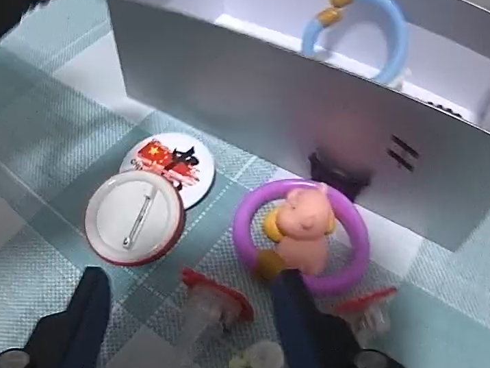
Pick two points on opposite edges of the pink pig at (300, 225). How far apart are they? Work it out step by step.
Real size ≈ 2.2 cm
Opposite edges: (272, 219), (330, 232)
Size in pixels = √((330 - 272)² + (232 - 219)²) = 59 px
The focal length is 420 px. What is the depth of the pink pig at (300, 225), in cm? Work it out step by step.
Distance from the camera = focal length × real size / size in pixels = 420 × 2.2 / 59 = 15.7 cm
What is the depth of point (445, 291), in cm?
14.2
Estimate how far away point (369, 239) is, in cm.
15.1
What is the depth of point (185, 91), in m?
0.189
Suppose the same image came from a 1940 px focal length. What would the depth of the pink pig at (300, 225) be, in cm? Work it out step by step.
Distance from the camera = focal length × real size / size in pixels = 1940 × 2.2 / 59 = 72.3 cm
